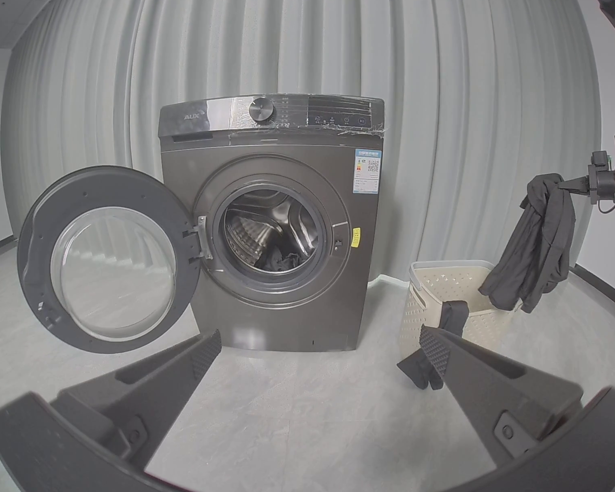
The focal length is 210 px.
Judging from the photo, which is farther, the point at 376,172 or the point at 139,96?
the point at 139,96

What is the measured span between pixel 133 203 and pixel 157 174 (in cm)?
85.5

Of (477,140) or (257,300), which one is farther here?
(477,140)

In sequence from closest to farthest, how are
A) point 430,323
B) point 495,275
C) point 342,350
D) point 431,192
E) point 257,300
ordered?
1. point 495,275
2. point 430,323
3. point 257,300
4. point 342,350
5. point 431,192

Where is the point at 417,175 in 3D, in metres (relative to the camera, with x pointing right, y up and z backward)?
(0.556, 0.350, -0.946)

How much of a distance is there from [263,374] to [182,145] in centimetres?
76.4

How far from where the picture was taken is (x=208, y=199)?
0.536 m

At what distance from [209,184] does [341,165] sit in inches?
13.68

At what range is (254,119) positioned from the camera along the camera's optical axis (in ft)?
1.387

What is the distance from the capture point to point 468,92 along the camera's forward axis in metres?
0.726

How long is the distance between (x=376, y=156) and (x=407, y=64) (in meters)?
0.797

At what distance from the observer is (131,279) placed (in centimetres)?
42.0

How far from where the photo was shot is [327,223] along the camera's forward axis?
0.558 metres

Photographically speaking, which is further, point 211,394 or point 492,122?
point 492,122

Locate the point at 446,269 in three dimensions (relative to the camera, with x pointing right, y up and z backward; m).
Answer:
(0.525, -0.097, -0.703)

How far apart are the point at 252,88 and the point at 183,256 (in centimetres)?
82.3

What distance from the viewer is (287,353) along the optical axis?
2.524 feet

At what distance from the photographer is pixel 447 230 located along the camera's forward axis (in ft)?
3.320

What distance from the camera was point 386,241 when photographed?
1.143 meters

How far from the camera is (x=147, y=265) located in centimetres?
44.0

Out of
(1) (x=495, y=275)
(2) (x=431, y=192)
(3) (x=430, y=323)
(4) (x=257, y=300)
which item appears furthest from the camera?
(2) (x=431, y=192)

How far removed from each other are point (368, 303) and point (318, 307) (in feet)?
1.587

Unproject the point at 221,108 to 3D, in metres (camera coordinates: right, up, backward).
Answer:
(-0.214, 0.331, -0.428)
